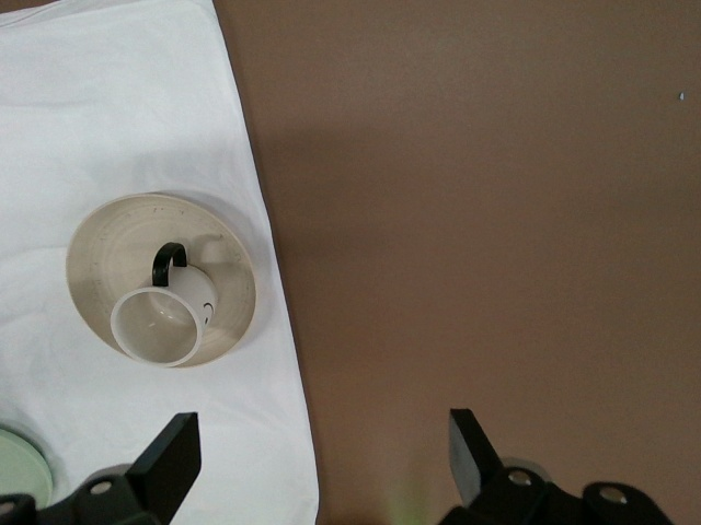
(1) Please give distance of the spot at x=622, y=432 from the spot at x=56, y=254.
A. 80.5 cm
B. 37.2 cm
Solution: A
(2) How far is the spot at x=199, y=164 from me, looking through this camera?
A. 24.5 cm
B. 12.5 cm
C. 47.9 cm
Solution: C
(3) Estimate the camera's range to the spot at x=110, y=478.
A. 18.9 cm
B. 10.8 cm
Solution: B
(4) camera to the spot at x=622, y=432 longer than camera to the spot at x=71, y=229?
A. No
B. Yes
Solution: B
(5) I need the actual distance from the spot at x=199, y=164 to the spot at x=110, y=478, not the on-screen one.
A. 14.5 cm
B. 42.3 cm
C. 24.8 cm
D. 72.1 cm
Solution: B
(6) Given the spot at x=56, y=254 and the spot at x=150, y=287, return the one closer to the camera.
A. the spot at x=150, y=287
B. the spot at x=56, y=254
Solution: A
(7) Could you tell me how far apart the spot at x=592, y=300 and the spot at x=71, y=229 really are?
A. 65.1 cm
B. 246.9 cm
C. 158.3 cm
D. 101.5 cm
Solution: A
